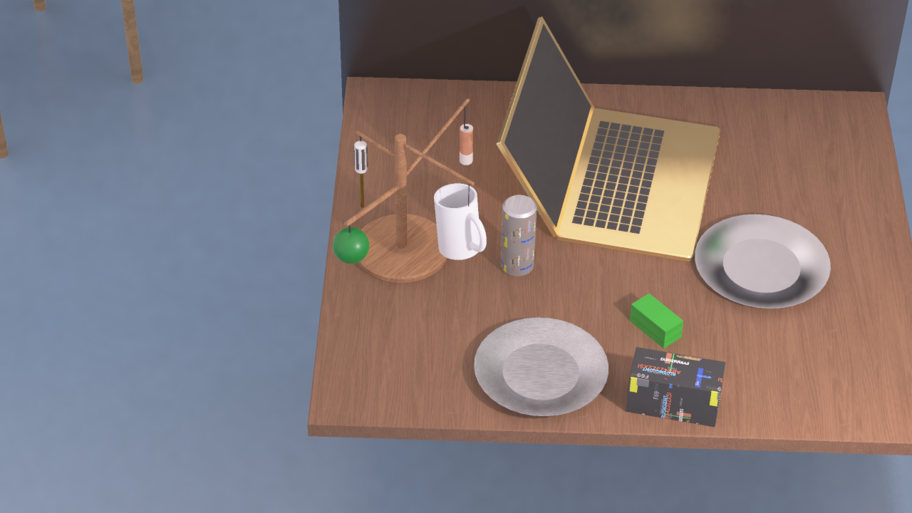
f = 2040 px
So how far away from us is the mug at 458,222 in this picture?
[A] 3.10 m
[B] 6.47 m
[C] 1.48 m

A

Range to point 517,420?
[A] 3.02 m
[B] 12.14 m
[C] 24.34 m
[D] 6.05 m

A

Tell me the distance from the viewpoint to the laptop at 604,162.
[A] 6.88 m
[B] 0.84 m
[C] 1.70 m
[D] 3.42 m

D

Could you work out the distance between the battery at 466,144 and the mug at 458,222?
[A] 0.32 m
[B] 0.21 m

B

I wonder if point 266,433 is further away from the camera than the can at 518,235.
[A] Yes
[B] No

A

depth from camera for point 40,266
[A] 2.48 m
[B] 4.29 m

B

